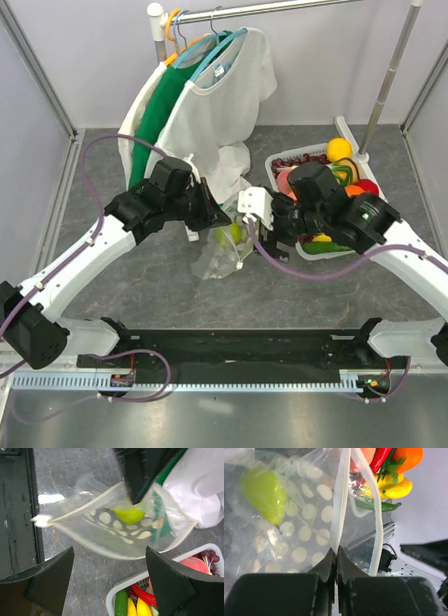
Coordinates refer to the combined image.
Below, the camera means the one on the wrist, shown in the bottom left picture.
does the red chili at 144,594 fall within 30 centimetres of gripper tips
Yes
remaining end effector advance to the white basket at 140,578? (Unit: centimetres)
Roughly 4.6 centimetres
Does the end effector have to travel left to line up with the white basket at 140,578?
No
